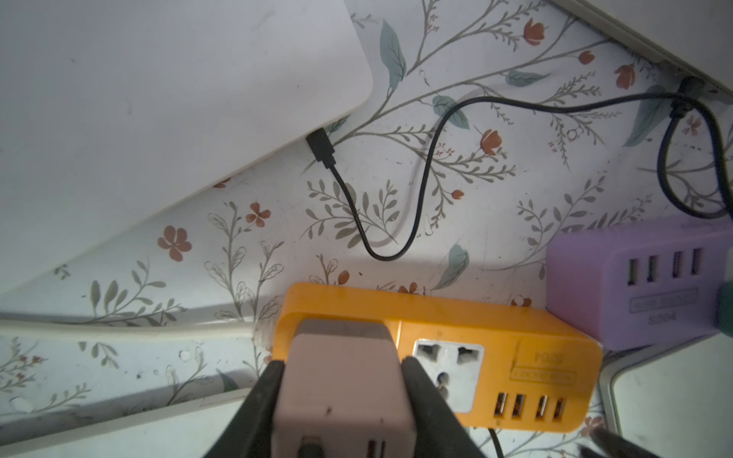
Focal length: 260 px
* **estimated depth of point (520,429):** 6 cm
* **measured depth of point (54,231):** 11 cm
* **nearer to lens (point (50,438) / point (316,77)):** point (316,77)
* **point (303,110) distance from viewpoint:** 11 cm
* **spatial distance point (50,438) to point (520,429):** 23 cm
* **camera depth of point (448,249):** 14 cm
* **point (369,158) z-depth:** 13 cm
